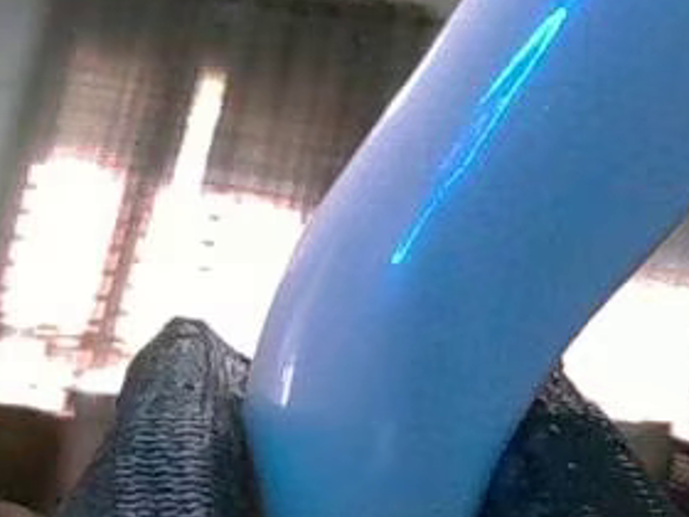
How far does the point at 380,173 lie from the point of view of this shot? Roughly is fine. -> 8 cm
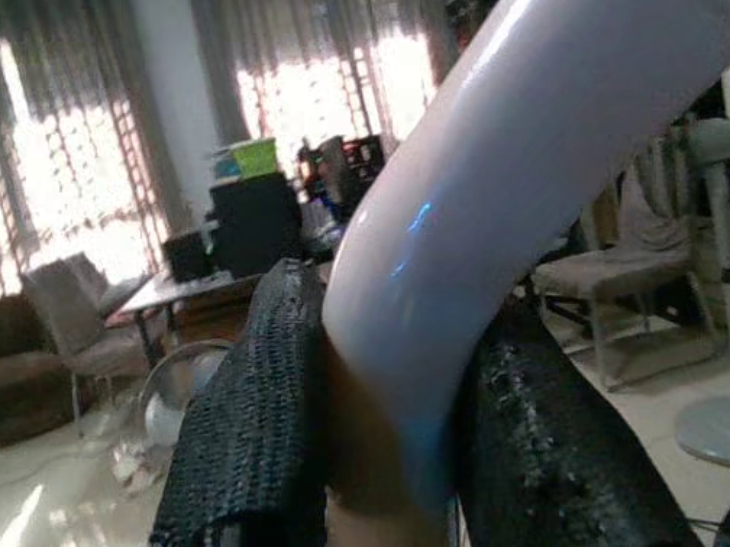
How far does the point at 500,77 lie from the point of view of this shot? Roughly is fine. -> 7 cm
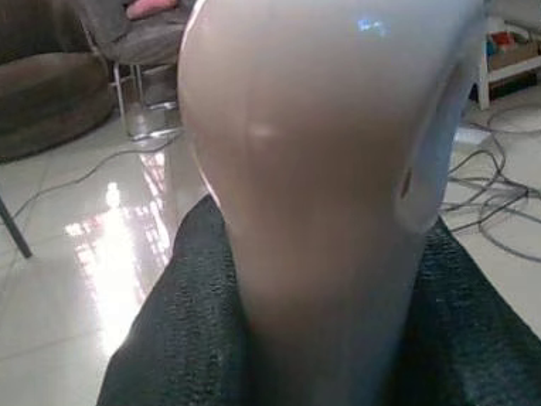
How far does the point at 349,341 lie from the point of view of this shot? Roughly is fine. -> 6 cm
